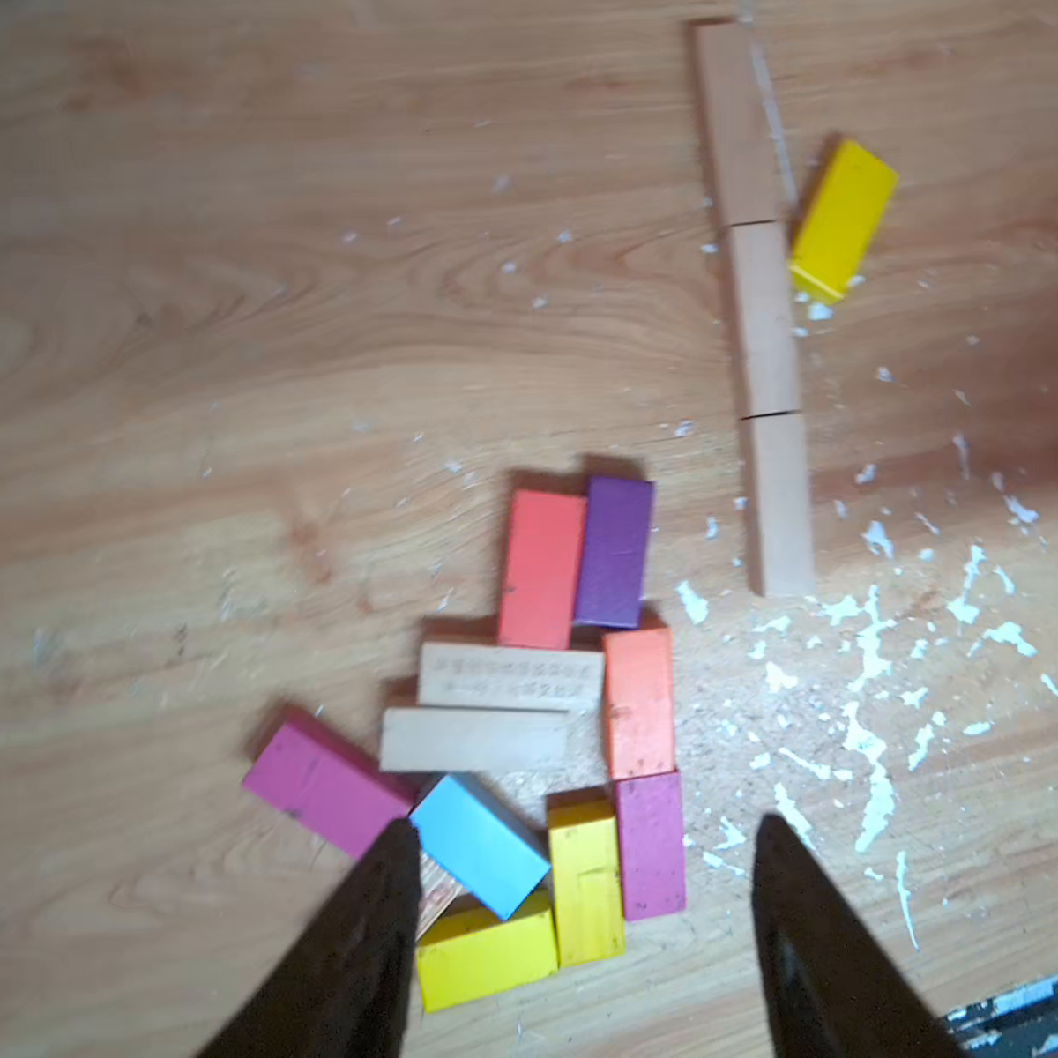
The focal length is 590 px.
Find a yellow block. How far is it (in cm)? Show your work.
Location: (842, 221)
Edges: (809, 209), (871, 236)
Size in pixels = √((871 - 809)² + (236 - 209)²) = 68 px
Actual size ≈ 3.0 cm
Depth = focal length · actual size / size in pixels = 590 · 3.0 / 68 = 26.0 cm
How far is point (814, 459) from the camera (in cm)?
27.9
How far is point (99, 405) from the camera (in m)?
0.23
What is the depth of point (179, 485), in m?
0.23
